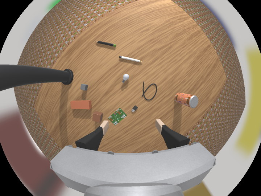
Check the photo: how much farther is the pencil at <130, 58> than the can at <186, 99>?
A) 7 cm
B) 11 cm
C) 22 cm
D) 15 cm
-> A)
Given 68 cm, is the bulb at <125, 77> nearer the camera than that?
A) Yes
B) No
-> A)
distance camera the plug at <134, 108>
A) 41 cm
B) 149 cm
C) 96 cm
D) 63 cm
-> A)
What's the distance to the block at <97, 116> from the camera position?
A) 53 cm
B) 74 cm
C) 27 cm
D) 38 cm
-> D)
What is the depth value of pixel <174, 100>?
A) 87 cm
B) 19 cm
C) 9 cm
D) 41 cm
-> D)
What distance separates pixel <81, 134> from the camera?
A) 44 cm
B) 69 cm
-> A)
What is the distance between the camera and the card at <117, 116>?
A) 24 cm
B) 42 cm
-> B)
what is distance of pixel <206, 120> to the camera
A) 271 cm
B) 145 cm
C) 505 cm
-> B)
